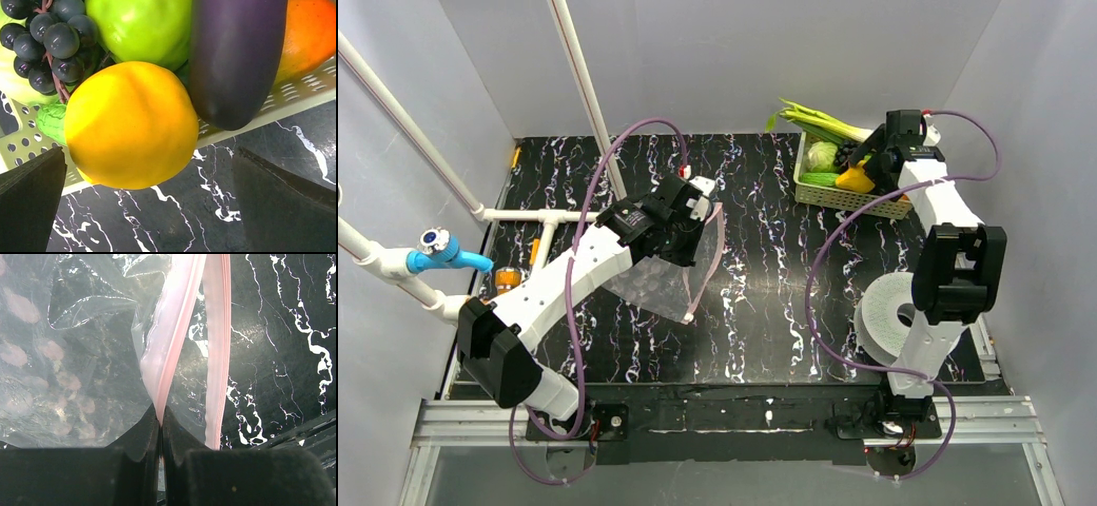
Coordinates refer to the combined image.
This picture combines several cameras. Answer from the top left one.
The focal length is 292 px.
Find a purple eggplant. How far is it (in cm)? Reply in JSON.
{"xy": [235, 33], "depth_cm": 13.9}
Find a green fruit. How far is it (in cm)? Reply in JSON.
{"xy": [142, 8], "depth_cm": 16.1}
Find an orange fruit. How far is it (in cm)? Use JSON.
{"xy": [312, 29], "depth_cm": 17.0}
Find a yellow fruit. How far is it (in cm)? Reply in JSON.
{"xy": [131, 124], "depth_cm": 13.6}
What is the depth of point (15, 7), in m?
0.180
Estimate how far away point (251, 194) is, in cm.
12.0
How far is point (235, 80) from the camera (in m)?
0.143
